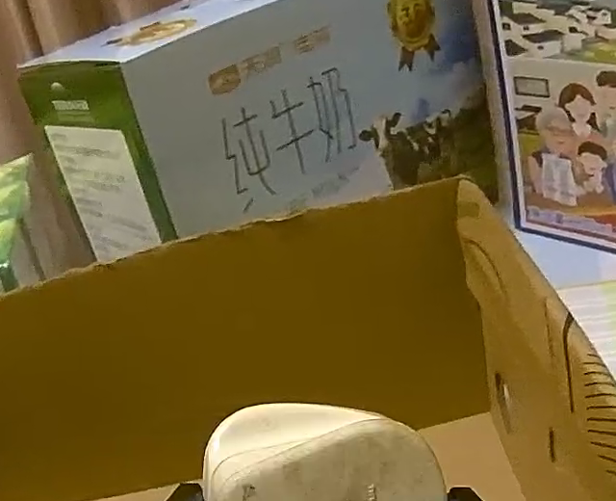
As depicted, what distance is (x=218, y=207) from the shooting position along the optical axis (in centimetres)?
35.7

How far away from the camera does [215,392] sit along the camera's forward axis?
32.5cm

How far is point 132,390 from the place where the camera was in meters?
0.320

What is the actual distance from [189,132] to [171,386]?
0.119 metres

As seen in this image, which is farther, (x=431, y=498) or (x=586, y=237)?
(x=586, y=237)

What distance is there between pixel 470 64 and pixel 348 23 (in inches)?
4.86

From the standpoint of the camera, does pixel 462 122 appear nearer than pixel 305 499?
No

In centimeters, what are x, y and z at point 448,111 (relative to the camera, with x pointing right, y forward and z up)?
(9.3, 47.3, 9.5)

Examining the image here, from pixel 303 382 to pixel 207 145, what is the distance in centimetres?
12.3

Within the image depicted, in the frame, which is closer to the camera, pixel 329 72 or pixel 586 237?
pixel 329 72

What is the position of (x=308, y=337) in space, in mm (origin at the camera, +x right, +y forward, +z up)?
(0, 316, -38)

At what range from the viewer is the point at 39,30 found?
126.5 centimetres

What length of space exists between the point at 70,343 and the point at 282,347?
95mm

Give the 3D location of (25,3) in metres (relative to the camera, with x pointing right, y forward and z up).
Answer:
(-0.557, 1.298, 0.500)

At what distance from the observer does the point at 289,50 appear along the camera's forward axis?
369 millimetres

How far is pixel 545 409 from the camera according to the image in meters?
0.220

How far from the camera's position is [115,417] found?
32.6 cm

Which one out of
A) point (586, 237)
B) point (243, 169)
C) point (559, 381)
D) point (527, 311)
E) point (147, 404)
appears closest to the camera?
point (559, 381)

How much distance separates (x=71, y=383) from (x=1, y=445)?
58 mm

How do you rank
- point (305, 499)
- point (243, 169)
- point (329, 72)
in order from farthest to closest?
point (329, 72) → point (243, 169) → point (305, 499)

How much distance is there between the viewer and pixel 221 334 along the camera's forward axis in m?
0.311

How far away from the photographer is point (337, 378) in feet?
1.076

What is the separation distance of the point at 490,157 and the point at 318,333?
0.871 feet
